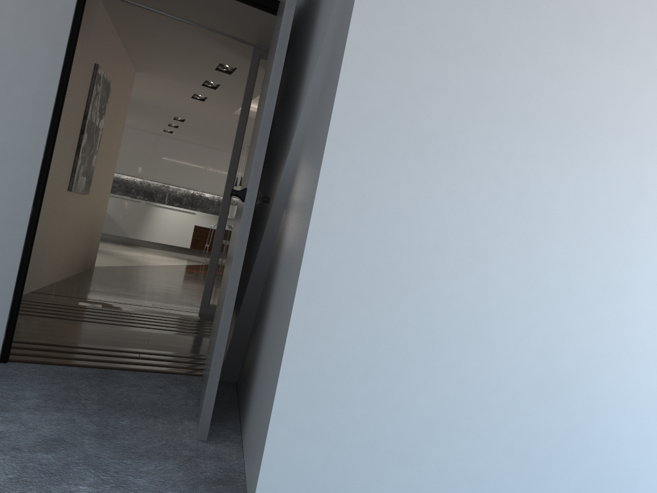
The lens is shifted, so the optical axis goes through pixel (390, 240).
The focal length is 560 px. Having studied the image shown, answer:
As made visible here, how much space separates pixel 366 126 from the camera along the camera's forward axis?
172cm

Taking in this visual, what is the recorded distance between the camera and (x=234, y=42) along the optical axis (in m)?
5.22

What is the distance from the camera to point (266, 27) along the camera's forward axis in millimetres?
4671

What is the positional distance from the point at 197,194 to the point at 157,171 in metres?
1.07

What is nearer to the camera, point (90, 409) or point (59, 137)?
point (90, 409)

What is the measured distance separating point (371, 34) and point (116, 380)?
80.7 inches

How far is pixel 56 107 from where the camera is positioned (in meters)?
2.65

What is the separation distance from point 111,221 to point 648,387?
12100 mm

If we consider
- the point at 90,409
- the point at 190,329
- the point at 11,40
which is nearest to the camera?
the point at 90,409

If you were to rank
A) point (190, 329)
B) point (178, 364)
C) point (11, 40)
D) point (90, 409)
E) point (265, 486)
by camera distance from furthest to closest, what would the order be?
point (190, 329)
point (178, 364)
point (11, 40)
point (90, 409)
point (265, 486)

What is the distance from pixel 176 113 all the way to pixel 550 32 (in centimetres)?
876

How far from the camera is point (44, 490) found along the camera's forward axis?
159cm

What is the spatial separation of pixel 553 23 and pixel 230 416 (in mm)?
2065

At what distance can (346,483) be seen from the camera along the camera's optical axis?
1734mm

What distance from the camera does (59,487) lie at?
5.31ft

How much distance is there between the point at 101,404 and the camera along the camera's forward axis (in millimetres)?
2341

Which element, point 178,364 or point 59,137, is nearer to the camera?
point 178,364

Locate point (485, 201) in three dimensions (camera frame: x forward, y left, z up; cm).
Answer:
(185, -31, 13)

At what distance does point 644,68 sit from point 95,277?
5.86m

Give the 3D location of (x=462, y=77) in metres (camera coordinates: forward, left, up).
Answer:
(1.81, -0.23, 0.52)

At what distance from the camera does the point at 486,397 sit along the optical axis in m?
1.87

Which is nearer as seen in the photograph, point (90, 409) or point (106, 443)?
point (106, 443)

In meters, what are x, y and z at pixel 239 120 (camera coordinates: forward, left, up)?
(5.16, 1.38, 1.10)
